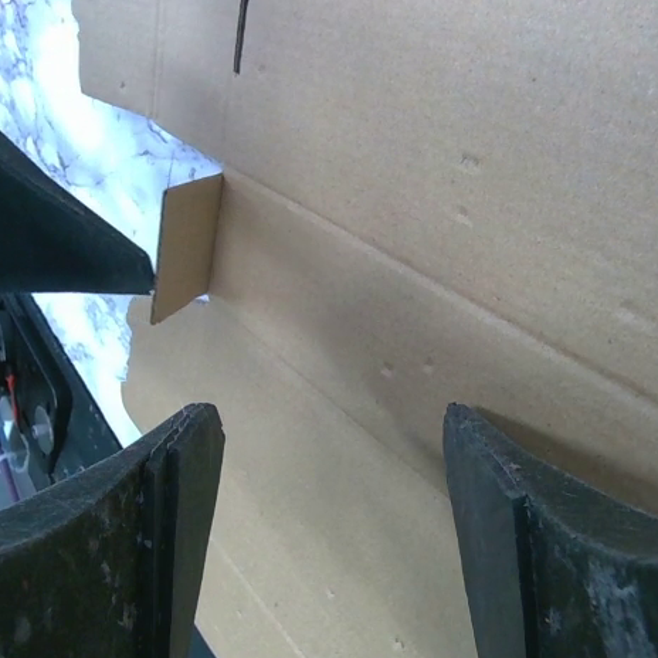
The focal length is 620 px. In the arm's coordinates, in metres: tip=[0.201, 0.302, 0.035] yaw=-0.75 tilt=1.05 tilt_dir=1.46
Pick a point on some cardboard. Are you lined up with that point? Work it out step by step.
Cardboard: at (567, 193)
Spot straight below the gripper: (400, 403)
Error right in the picture: about 0.048 m
Error up in the picture: about 0.051 m
Picture right, in the arm's axes = (cos(yaw), sin(yaw)) = (cos(-0.75), sin(-0.75)) = (0.732, -0.682)
Picture up, in the arm's axes = (-sin(yaw), cos(yaw)) = (0.682, 0.732)
Move = error right * picture right + error up * picture up = 0.048 * (0.732, -0.682) + 0.051 * (0.682, 0.732) = (0.070, 0.005) m
Target = tip + move = (0.201, 0.302) + (0.070, 0.005) = (0.271, 0.307) m
Length of the move = sqrt(0.070^2 + 0.005^2) = 0.070 m
Lined up (within 0.02 m)? 0.070 >= 0.02, so no
